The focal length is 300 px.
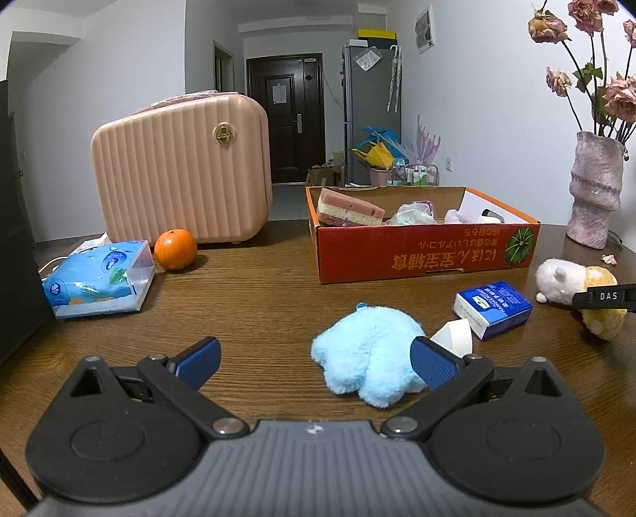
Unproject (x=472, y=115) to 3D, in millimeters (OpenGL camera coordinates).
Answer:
(835, 806, -1287)

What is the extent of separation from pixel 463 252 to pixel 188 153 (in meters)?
0.405

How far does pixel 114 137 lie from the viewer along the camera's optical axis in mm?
363

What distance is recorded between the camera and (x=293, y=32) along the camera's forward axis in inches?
138.21

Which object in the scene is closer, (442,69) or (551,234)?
(551,234)

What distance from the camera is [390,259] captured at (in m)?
0.341

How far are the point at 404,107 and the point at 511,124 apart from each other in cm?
179.6

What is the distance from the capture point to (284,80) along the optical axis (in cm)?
392.8

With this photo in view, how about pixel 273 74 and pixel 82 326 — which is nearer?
pixel 82 326

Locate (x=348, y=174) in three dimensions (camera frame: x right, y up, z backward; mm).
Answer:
(342, 963, -3030)

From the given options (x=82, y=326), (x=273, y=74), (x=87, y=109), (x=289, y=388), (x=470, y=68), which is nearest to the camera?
(x=289, y=388)

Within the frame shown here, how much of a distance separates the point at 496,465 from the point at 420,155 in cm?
248.9

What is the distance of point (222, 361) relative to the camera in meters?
0.239

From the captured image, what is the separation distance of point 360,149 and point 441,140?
3.277 feet

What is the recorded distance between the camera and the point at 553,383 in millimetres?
68

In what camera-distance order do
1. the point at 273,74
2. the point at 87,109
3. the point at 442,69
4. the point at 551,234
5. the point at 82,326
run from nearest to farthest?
the point at 82,326, the point at 551,234, the point at 442,69, the point at 87,109, the point at 273,74

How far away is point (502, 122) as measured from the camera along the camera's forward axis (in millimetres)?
1027

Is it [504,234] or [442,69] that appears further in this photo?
[442,69]

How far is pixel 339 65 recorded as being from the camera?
3814 millimetres

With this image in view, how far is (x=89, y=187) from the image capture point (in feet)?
7.953

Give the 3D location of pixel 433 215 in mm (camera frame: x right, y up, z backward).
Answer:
(178, 77, -424)

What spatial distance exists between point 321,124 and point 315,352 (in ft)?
15.216

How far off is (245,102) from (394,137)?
7.548 ft
